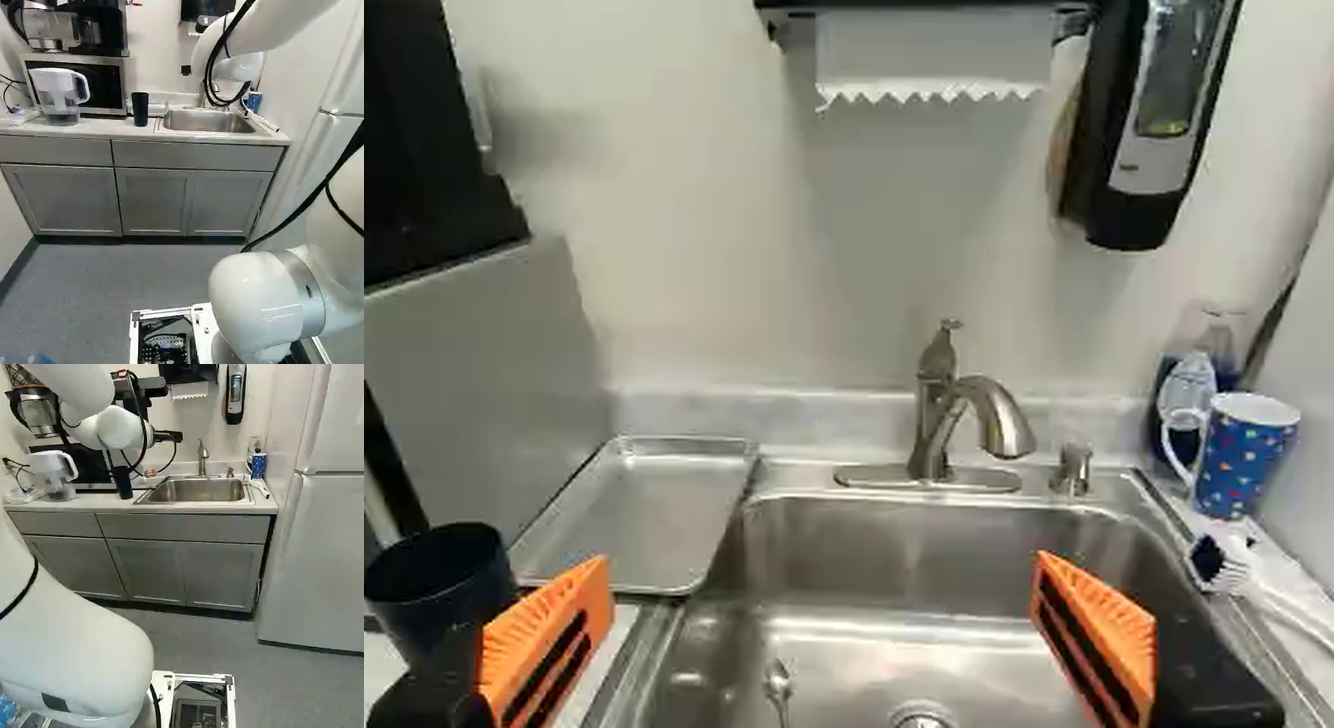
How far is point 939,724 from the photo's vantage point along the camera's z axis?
0.570m

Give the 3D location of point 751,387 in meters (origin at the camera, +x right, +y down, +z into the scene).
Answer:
(-0.143, 0.037, 0.766)

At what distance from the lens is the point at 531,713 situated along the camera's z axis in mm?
114

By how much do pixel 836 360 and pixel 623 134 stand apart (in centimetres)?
37.8

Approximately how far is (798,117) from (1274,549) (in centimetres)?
70.1

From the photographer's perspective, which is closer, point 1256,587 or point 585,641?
point 585,641

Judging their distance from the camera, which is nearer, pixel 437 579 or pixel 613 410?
pixel 437 579

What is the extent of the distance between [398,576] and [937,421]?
0.524 metres

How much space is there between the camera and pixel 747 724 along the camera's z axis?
556mm

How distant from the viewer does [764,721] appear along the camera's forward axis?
0.565 metres

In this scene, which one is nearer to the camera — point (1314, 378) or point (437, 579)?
point (437, 579)

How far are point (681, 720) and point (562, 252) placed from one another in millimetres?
542

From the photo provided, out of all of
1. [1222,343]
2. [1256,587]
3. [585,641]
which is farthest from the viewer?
[1222,343]

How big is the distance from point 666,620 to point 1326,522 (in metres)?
0.666

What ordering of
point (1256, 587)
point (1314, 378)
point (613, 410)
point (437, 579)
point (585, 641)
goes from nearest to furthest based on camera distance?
1. point (585, 641)
2. point (437, 579)
3. point (1256, 587)
4. point (1314, 378)
5. point (613, 410)

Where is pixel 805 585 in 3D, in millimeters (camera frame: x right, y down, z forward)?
(-59, 301, 680)

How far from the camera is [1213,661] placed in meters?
0.113

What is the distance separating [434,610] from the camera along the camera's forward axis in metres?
0.295

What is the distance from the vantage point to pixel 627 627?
452 millimetres

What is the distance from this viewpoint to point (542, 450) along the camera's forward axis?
59.2cm

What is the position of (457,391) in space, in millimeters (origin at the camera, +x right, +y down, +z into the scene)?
(-352, 25, 454)

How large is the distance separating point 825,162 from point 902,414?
33.6 centimetres

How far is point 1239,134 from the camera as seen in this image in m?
0.623
